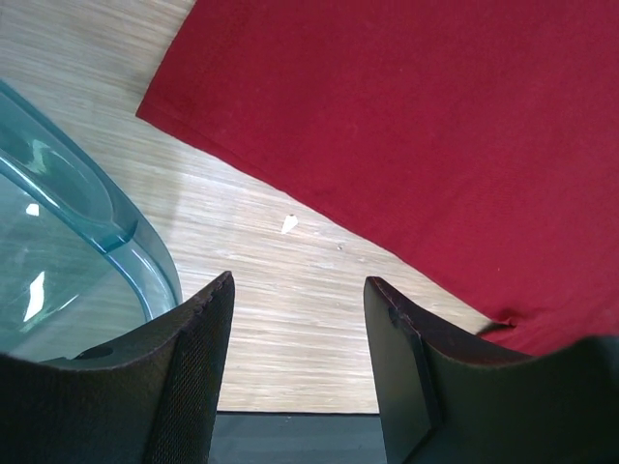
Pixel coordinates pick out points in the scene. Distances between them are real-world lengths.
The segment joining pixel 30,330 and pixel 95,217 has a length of 185 millimeters.
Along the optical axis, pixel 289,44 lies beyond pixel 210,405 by 95 millimeters.
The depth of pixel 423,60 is 224 millimeters.
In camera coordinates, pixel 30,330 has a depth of 269 millimeters.
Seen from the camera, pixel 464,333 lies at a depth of 88 millimeters.
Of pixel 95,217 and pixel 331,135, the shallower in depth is pixel 95,217.
